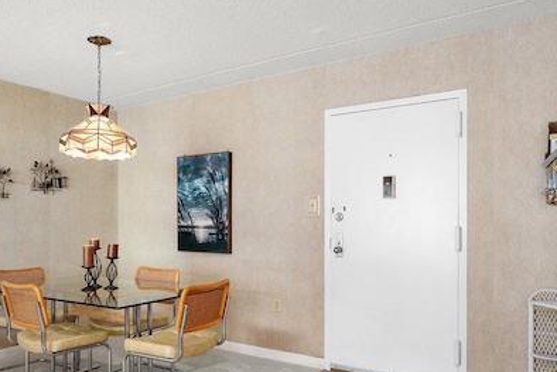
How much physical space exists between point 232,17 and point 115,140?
1.20 metres

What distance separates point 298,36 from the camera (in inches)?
139

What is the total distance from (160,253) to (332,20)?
10.2 ft

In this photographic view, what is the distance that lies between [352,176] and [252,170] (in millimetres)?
1051

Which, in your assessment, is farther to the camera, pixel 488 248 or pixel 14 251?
pixel 14 251

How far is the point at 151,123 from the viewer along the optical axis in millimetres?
5220

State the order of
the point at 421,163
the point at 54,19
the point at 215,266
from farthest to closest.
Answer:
the point at 215,266
the point at 421,163
the point at 54,19

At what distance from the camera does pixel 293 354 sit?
4.06m

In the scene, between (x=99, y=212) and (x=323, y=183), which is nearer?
(x=323, y=183)

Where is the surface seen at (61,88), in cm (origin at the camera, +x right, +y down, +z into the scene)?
(-232, -103, 467)

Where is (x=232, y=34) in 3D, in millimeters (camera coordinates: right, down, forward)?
(-359, -1129, 3465)

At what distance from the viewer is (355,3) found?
306 centimetres

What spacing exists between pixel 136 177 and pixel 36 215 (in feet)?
4.05

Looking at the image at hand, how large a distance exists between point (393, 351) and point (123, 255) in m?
3.35

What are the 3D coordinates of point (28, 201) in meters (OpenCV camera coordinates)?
(-2.61, 0.16, 4.45)

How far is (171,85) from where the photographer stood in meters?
4.62

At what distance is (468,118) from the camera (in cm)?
350

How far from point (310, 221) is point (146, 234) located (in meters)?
2.16

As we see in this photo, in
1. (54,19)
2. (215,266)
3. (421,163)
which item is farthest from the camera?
(215,266)

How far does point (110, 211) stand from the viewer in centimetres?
533

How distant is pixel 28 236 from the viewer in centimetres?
440

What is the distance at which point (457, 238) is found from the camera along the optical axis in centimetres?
345
